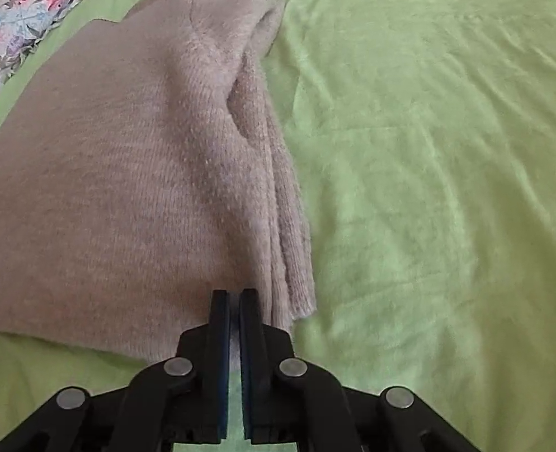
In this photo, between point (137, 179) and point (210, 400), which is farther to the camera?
point (137, 179)

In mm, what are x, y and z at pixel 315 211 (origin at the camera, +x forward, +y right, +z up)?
(160, 18, 6)

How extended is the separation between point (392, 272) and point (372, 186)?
0.044 meters

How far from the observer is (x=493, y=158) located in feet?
0.488

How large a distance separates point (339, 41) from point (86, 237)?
0.677 ft

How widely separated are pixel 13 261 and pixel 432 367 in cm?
21.0

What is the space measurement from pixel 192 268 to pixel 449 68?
19.7 cm

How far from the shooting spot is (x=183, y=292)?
0.417 feet

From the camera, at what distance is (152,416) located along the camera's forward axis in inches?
2.38

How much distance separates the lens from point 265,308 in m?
0.119

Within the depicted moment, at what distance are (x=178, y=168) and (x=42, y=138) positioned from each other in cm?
10.4

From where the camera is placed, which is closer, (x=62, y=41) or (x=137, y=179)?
(x=137, y=179)

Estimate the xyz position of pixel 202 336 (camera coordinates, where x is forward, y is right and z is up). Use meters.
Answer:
(0.098, -0.022, -0.033)

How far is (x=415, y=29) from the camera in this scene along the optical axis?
0.212 metres

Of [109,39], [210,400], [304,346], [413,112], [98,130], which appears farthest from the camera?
[109,39]

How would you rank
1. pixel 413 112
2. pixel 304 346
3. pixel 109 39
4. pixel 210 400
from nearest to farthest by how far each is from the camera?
pixel 210 400, pixel 304 346, pixel 413 112, pixel 109 39

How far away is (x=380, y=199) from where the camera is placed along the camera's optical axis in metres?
0.156

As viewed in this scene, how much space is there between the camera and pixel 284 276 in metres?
0.131

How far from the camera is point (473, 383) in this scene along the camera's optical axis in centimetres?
10.8

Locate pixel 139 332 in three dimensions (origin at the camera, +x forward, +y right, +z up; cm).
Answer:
(12.8, -5.6, -4.5)

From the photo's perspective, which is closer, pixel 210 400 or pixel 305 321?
pixel 210 400

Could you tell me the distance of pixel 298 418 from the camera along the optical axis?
70mm

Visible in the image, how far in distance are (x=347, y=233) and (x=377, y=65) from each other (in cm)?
12.2
